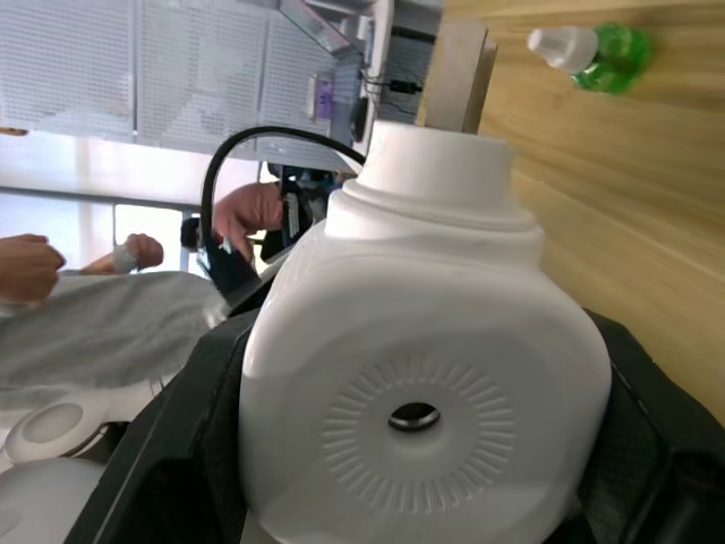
Question: How far does the camera sit from the mosquito repellent heater at x=419, y=387, in millimetres?
Answer: 66 mm

Question: how far away is the point at x=599, y=50 from the camera in this shot
(in millimetres)
Answer: 292 mm

Question: Report the depth value at the point at x=487, y=296. (in millimetres)
Answer: 61 mm

Question: More than 150 mm between the camera and the point at x=364, y=315? Reply YES or NO.
Answer: NO

Question: Estimate the depth separation of the point at x=246, y=98 relative to the point at x=531, y=220. (in millimetres)
Answer: 1214 mm

